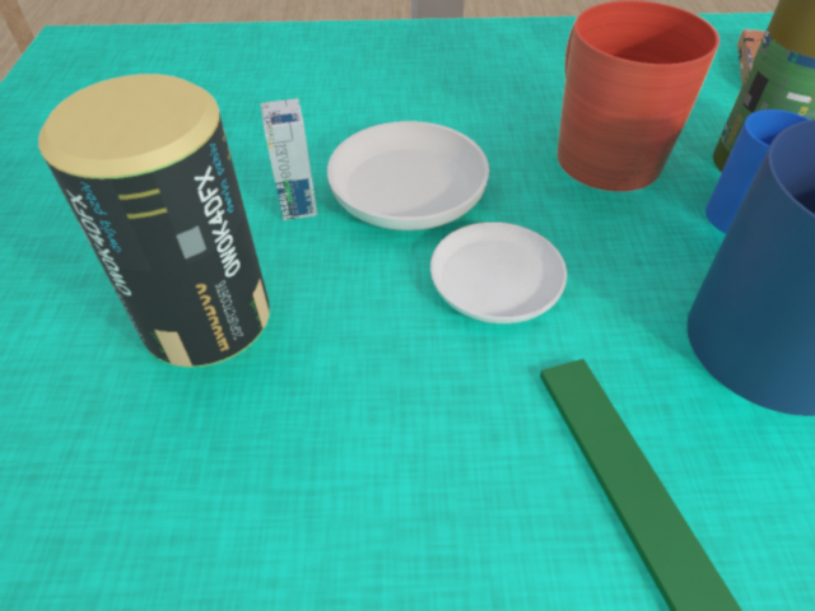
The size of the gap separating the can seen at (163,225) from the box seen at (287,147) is 5.0 centimetres.
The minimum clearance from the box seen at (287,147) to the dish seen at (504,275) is 8.2 centimetres.
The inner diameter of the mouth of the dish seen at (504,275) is 7.0 centimetres.
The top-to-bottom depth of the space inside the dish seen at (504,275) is 0.8 centimetres.
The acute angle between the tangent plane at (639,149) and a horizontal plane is 86 deg.
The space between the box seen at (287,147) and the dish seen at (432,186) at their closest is 1.0 centimetres.
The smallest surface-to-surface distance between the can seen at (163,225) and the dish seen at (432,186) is 6.9 centimetres.
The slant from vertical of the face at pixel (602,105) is 3 deg.
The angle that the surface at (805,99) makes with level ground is 90 deg.
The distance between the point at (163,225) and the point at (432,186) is 19.7 centimetres.
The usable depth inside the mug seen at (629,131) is 8.4 centimetres.
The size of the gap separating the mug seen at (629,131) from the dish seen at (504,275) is 6.9 centimetres.
